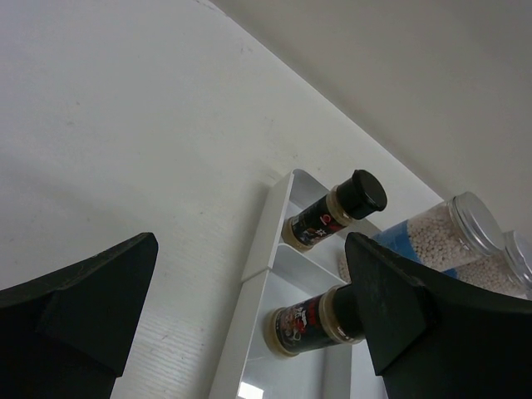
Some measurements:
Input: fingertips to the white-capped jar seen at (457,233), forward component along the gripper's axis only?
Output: 72 mm
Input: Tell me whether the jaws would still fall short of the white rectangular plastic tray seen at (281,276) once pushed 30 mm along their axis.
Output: Yes
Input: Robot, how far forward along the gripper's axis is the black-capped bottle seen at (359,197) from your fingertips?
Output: 94 mm
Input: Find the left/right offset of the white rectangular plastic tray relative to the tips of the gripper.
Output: 25 mm right
